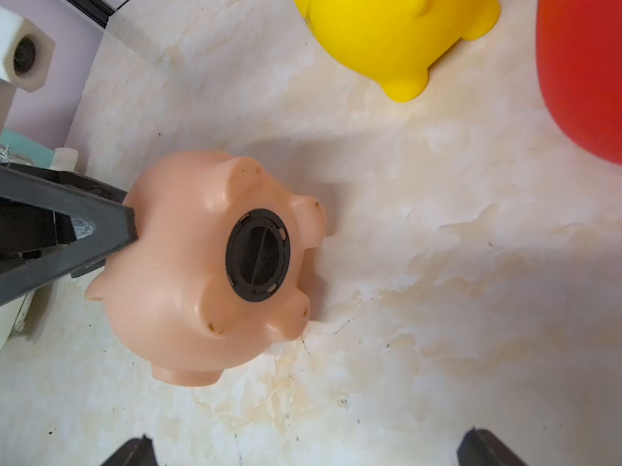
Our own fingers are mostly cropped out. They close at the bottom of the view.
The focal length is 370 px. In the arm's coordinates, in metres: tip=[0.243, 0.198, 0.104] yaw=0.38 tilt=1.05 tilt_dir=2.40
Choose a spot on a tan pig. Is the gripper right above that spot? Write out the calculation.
Tan pig: pixel (184, 285)
Where the gripper would land: (441, 447)
Gap right in the picture ~ -0.071 m
Gap up in the picture ~ 0.059 m
Picture right, in the arm's axes = (cos(yaw), sin(yaw)) = (cos(0.38), sin(0.38)) = (0.929, 0.371)
Picture up, in the arm's axes = (-sin(yaw), cos(yaw)) = (-0.371, 0.929)
Move = gap right * picture right + gap up * picture up = -0.071 * (0.929, 0.371) + 0.059 * (-0.371, 0.929) = (-0.088, 0.028) m
Target = tip + move = (0.243, 0.198) + (-0.088, 0.028) = (0.155, 0.226) m
Distance to move = sqrt((-0.088)**2 + 0.028**2) = 0.092 m
Lined up (within 0.02 m)? 0.092 >= 0.02, so no
